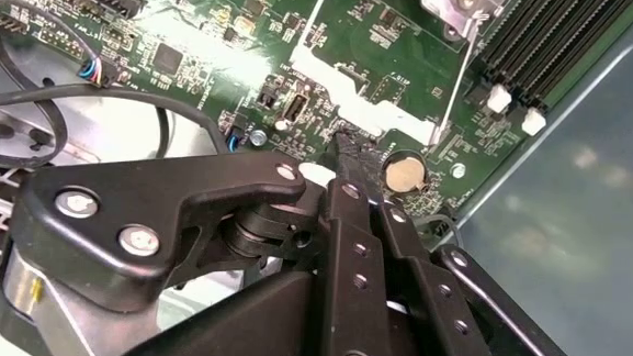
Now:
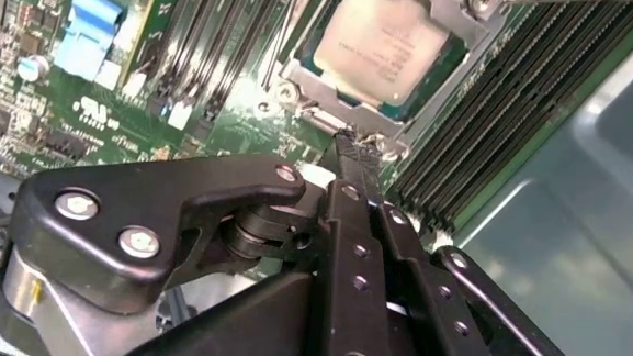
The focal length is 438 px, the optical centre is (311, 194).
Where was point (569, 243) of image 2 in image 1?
out of view
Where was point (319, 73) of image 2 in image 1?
out of view
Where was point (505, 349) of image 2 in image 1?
on the gripper
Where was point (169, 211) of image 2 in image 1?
on the gripper
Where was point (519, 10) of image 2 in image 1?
out of view
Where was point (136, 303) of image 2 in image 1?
on the gripper
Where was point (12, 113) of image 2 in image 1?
out of view
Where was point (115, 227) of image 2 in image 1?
on the gripper
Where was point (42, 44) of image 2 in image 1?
out of view
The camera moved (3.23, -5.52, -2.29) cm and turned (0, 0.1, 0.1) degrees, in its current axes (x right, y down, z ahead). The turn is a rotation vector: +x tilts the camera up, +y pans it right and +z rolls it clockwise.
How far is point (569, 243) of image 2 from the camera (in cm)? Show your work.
In image 1: out of view, so can't triangulate
Depth ≈ 16.6 cm
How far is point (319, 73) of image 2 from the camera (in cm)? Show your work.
In image 1: out of view, so can't triangulate
Depth ≈ 17.6 cm
